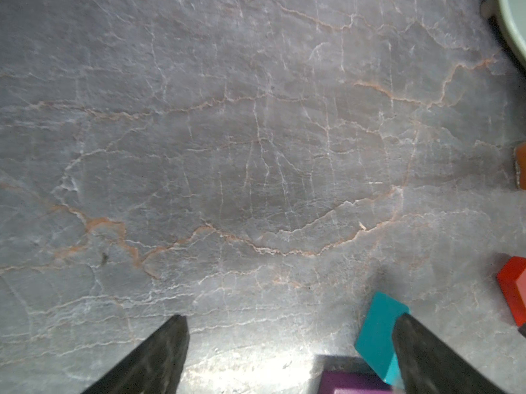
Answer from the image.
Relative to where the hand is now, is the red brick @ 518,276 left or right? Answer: Right
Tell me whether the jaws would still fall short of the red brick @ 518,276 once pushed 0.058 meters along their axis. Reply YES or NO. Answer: YES
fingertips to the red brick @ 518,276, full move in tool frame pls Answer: 0.196 meters right, 0.052 meters down, 0.077 meters forward
